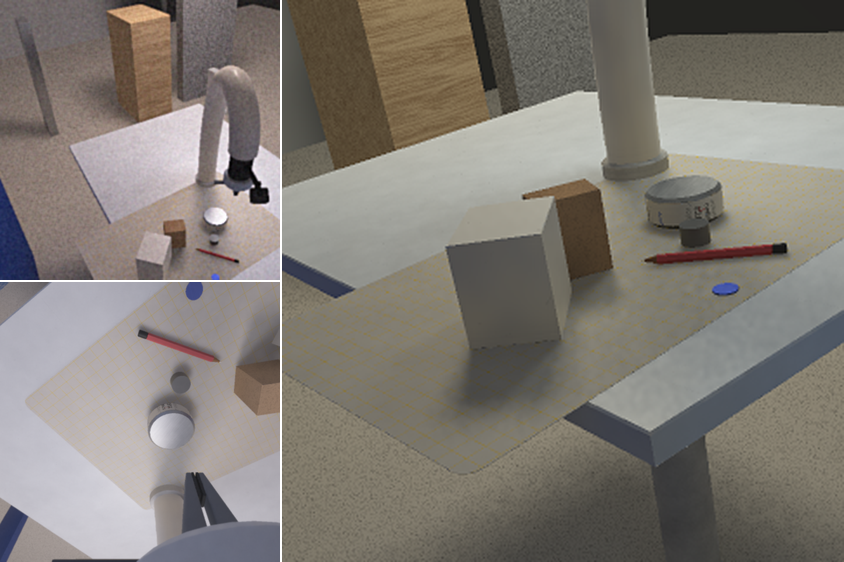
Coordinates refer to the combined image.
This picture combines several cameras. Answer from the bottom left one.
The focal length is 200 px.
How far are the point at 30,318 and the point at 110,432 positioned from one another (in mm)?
226

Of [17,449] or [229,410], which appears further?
[17,449]

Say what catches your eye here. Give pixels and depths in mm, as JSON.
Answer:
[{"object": "pencil", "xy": [176, 346], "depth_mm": 312}, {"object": "can", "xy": [170, 426], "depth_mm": 359}, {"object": "cylinder", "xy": [180, 382], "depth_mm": 332}, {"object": "coin", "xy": [194, 290], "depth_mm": 281}, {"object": "box", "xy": [273, 387], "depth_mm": 270}]

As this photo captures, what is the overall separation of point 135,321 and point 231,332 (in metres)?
0.148

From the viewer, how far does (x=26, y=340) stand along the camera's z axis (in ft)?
1.027

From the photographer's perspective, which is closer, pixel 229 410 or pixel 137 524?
pixel 229 410

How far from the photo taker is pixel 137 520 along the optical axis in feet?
1.844

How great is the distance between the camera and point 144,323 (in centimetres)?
30.3

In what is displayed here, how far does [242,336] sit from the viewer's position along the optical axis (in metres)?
0.315

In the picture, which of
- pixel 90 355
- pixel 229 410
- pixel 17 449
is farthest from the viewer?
pixel 17 449

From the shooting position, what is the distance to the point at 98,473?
46.5 cm

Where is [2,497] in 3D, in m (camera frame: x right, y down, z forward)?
(-0.340, 0.186, 0.502)

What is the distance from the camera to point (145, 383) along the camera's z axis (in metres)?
0.352

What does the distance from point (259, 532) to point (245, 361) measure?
346mm

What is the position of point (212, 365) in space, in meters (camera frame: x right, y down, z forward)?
(0.120, -0.094, 0.338)

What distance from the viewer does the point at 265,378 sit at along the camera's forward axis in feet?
0.926

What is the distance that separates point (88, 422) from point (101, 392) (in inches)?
2.81

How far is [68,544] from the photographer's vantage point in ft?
6.116
